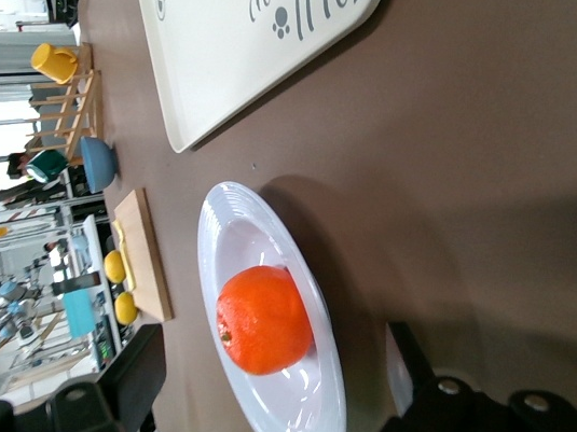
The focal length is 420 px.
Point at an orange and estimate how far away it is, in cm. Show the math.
Pixel: (263, 324)
Edge pixels: (242, 272), (280, 368)
Size in pixels = sqrt((280 - 242)**2 + (368 - 272)**2) = 103 px
True size ~ 6.8 cm
Distance from the camera = focal length * true size / size in pixels = 420 * 6.8 / 103 = 27.7 cm
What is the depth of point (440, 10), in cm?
17.2
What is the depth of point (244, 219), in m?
0.312
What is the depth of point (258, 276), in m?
0.284
